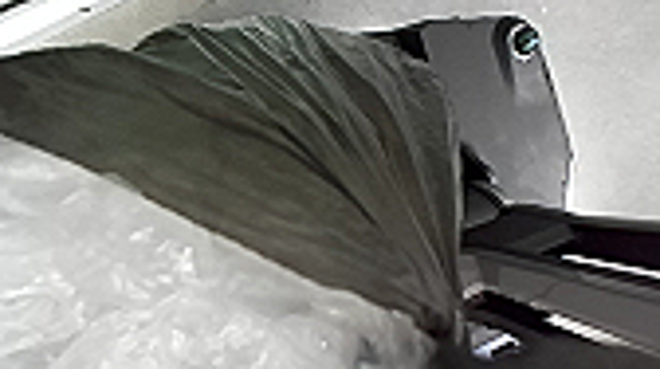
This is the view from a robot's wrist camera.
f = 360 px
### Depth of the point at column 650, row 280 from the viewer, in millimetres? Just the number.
207

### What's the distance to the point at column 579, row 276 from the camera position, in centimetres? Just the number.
21.5

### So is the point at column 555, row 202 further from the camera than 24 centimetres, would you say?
yes

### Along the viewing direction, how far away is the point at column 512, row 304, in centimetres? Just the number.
25.8

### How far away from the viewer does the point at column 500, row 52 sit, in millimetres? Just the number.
540

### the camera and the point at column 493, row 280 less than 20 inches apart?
yes

